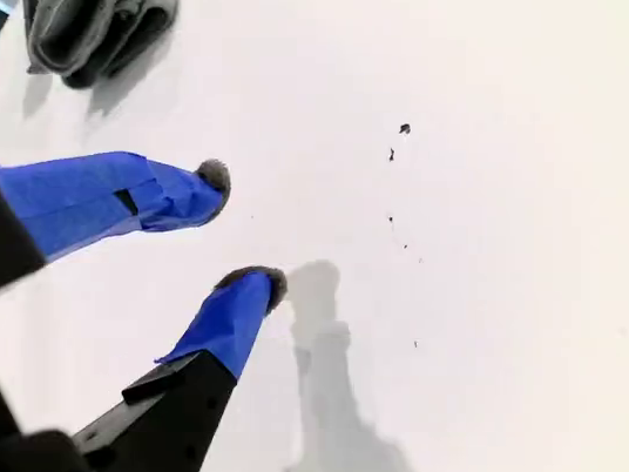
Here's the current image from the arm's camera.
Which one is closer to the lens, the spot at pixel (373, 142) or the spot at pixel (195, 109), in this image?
the spot at pixel (373, 142)

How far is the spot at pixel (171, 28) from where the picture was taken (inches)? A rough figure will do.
approximately 12 inches

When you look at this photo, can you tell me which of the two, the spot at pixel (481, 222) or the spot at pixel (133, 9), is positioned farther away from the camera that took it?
the spot at pixel (133, 9)

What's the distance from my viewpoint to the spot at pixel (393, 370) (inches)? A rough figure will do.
approximately 6 inches

